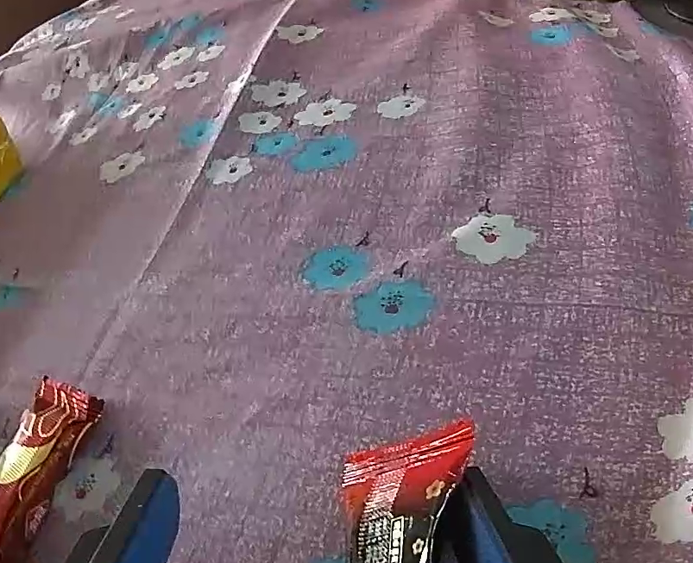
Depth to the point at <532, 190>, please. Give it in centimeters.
Looks like 18.2 cm.
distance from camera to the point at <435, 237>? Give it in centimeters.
Around 17.8 cm.
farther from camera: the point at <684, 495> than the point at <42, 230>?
no
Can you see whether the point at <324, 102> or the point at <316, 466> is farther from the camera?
The point at <324, 102>, by depth.
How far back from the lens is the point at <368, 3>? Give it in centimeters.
About 31.6 cm.
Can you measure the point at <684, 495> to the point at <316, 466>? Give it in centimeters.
My estimate is 9.6 cm.
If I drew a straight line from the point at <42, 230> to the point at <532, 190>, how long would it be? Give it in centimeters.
The distance is about 21.9 cm.
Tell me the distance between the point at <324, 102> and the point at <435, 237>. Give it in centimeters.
10.5 cm or so.
